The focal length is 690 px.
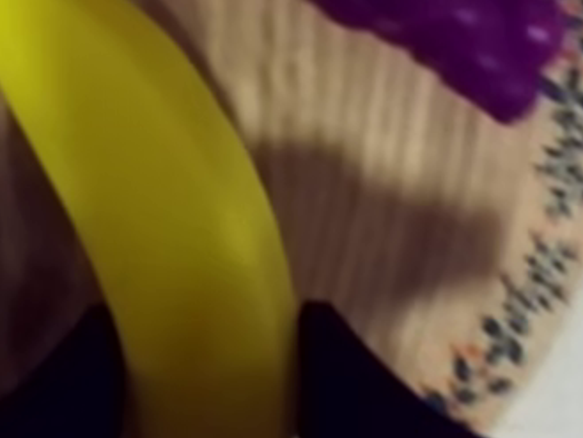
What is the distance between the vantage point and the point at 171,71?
0.117 meters

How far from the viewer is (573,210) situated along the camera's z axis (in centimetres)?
16.7

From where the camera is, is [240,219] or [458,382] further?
[458,382]

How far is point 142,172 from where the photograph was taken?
0.113 m

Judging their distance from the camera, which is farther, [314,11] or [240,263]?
[314,11]

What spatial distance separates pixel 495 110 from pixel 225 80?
5.7cm

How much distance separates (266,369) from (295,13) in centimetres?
7.3

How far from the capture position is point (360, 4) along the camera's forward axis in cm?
11.6

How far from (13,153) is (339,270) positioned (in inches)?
3.06

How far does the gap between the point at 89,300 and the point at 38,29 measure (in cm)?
6.3

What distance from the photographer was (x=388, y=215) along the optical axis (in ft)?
0.524

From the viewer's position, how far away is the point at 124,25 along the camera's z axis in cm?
11.4

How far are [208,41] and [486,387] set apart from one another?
0.373ft

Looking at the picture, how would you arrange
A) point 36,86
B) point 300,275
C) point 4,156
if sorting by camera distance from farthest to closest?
point 300,275
point 4,156
point 36,86

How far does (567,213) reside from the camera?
167mm

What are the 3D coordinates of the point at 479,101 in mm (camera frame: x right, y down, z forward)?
(39, -24, 139)

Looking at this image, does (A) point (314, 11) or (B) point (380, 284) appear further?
(B) point (380, 284)

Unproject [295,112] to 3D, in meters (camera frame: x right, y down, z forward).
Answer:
(0.001, -0.023, 0.148)

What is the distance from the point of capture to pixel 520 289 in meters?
0.170

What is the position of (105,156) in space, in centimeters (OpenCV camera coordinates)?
(-3.1, -1.0, 11.2)

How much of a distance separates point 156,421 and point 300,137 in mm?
67

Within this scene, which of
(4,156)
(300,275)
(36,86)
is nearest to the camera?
(36,86)

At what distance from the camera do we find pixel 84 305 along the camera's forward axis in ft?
0.479
